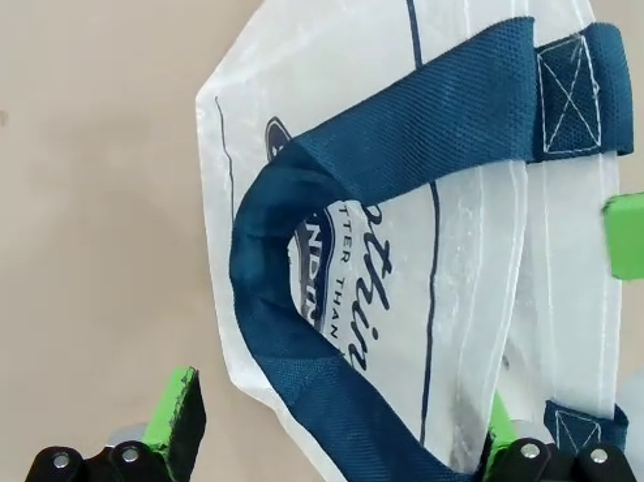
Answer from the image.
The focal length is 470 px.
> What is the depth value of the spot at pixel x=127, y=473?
8.6 centimeters
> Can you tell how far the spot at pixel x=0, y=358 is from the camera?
32.4 centimeters
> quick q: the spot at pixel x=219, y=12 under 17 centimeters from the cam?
no
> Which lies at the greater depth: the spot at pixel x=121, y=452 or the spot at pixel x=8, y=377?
the spot at pixel x=8, y=377
